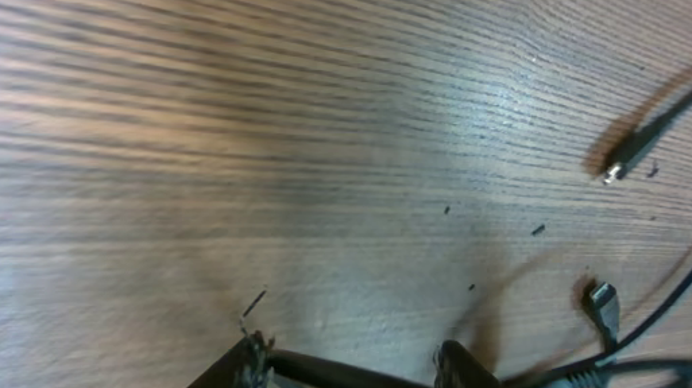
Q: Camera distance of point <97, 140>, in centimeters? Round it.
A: 10 cm
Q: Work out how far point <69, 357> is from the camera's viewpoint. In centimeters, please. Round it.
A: 11 cm
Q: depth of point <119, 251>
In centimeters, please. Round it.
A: 11 cm
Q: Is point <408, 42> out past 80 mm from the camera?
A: Yes
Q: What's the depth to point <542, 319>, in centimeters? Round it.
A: 20 cm
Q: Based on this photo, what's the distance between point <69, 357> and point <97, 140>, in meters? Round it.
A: 0.06 m
